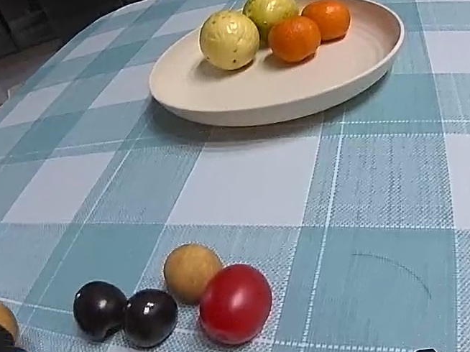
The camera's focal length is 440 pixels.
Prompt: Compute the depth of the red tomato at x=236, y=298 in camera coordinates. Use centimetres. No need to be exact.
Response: 16cm

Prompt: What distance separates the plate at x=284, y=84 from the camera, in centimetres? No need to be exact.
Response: 30cm

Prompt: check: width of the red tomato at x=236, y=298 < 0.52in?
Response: No

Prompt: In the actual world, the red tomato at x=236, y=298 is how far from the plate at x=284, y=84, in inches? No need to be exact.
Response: 8in

